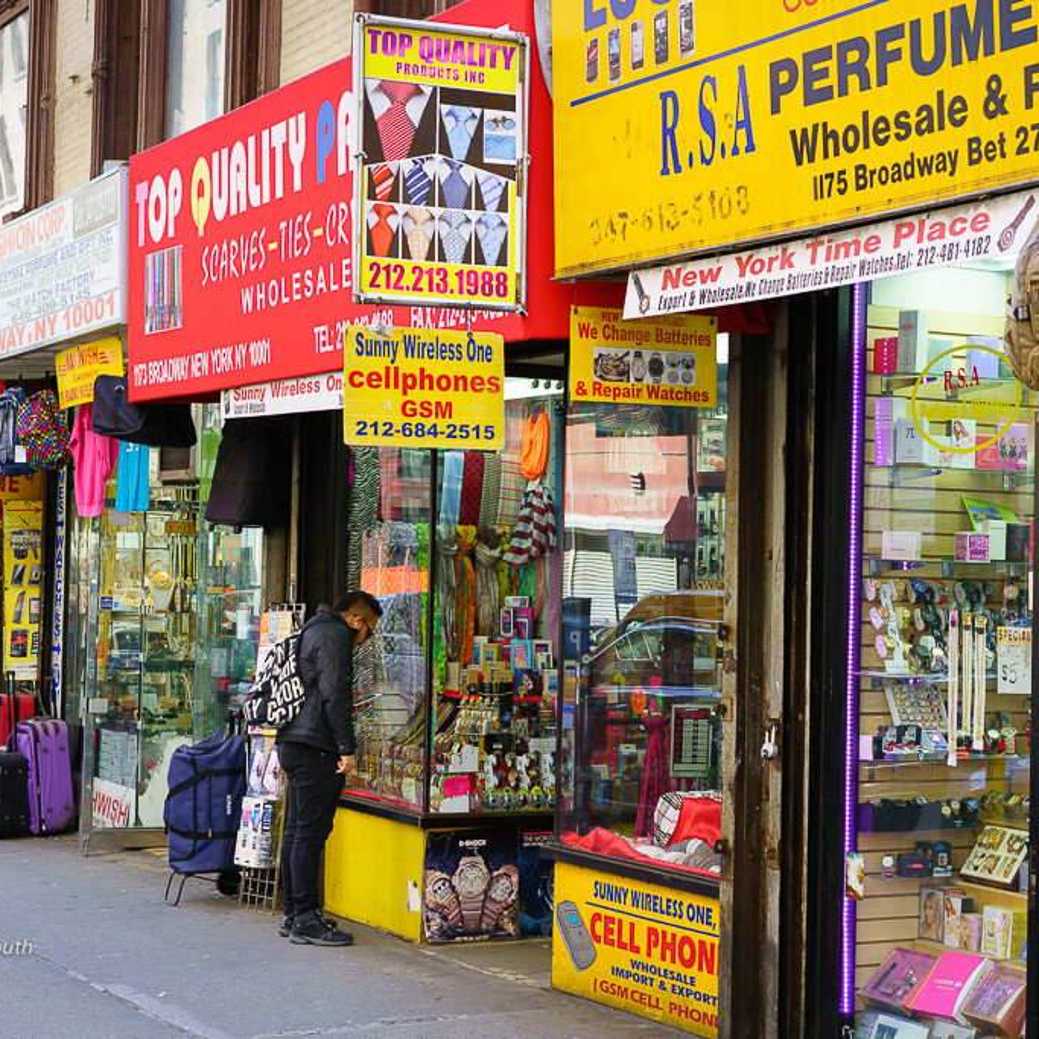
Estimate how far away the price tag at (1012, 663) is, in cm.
588.3
